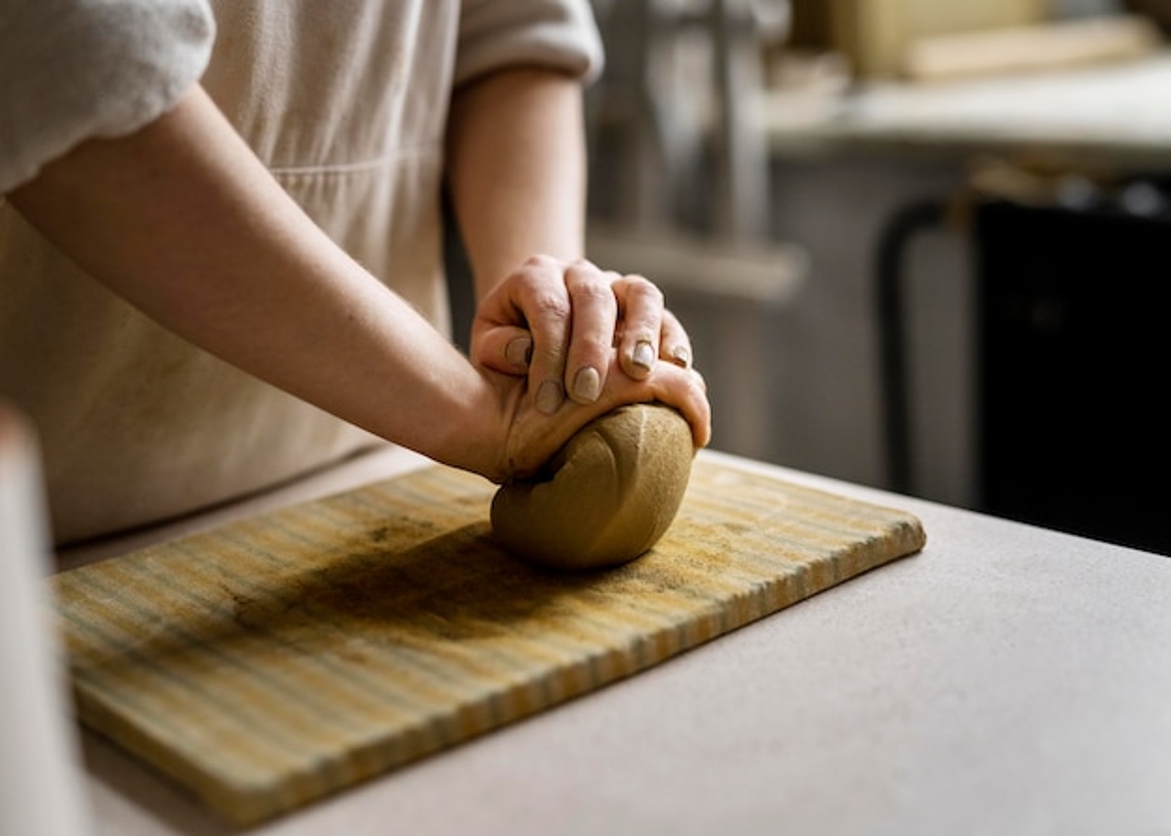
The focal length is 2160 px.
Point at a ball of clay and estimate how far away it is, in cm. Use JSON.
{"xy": [601, 492], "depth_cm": 94.8}
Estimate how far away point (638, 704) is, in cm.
87.3
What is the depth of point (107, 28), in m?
0.838
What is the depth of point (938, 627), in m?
0.929
